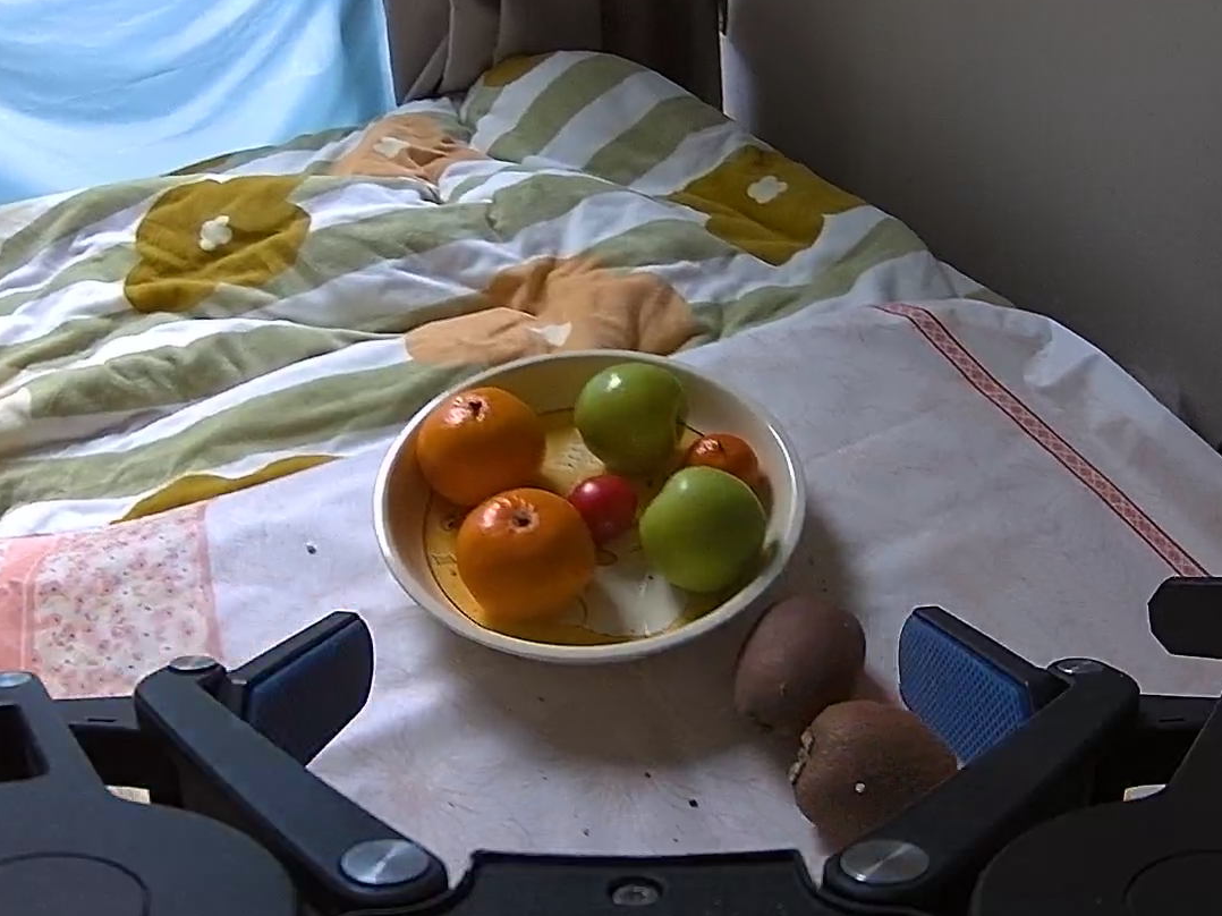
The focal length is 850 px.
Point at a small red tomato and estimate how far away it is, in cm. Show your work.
Location: (714, 451)
Edge pixels: (693, 443), (759, 467)
Apparent size = √((759 − 693)² + (467 − 443)²) = 70 px
Real size ≈ 3.4 cm
Distance = focal length × real size ÷ apparent size = 850 × 3.4 ÷ 70 = 41.3 cm
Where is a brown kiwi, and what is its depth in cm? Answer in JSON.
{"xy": [803, 656], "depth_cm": 31.4}
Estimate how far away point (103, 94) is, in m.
1.217
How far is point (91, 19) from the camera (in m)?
1.133
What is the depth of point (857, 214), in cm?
93.3
